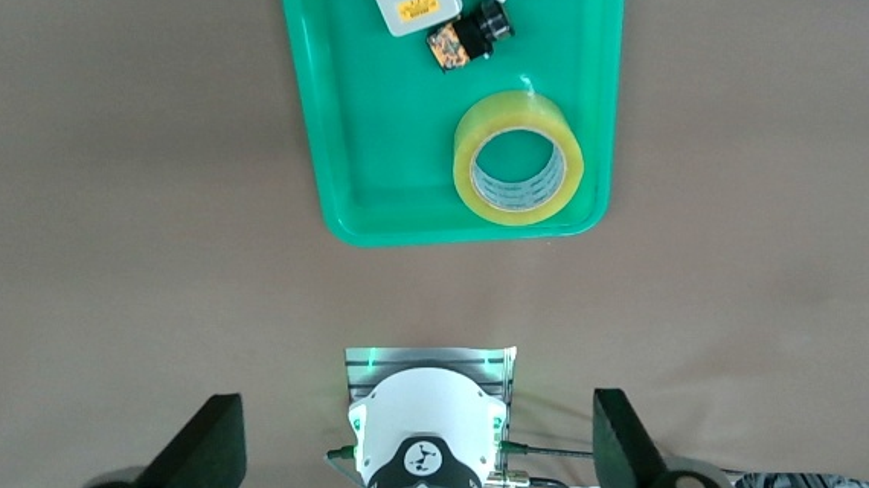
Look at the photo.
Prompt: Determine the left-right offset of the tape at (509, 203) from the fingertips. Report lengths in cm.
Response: 5.5 cm to the right, approximately.

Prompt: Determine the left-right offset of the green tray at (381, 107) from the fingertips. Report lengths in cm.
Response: 5.9 cm to the left, approximately.

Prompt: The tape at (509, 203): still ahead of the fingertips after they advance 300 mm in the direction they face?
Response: Yes

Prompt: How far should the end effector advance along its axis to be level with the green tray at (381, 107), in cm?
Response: 37.0 cm forward.

